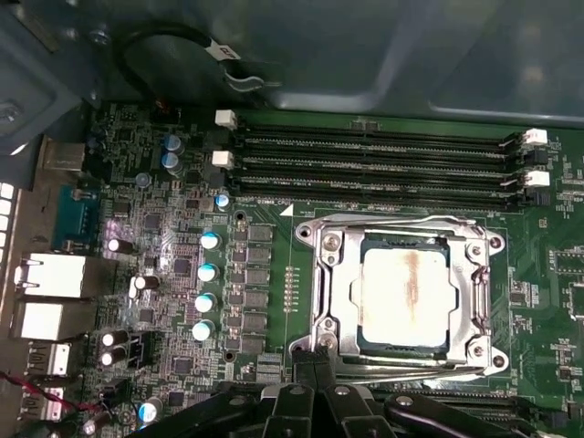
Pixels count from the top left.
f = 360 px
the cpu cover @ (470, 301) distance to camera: 16.7cm
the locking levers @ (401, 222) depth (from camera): 17.6cm
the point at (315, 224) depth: 17.7cm
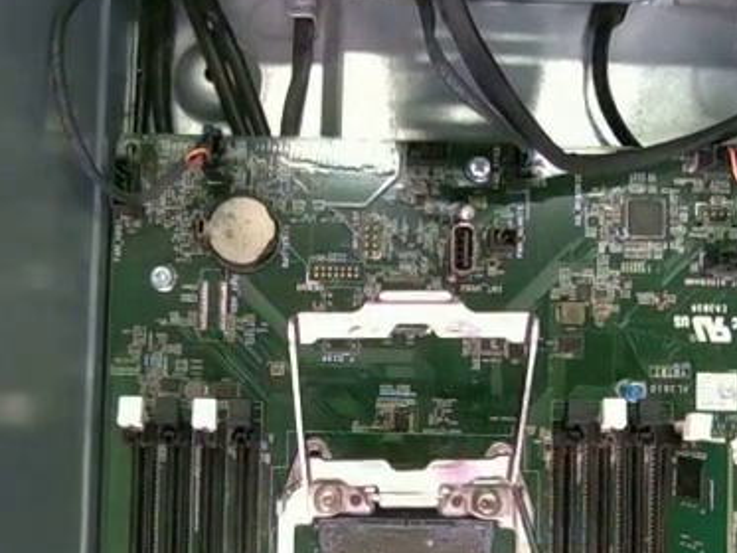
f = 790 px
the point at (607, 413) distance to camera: 21.4cm
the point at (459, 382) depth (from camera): 23.4cm
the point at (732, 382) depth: 23.3cm
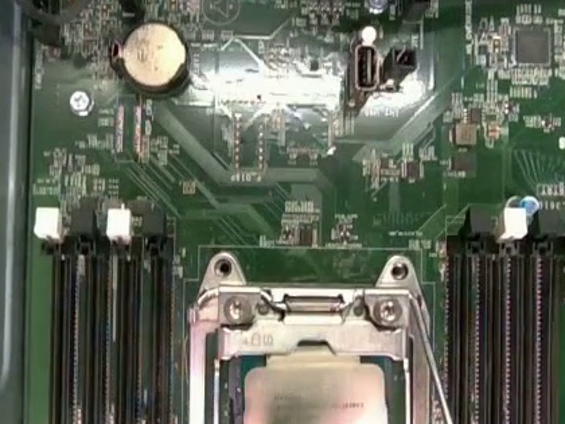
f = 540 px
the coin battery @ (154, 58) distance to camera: 16.8cm
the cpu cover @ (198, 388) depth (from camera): 16.2cm
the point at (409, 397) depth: 16.5cm
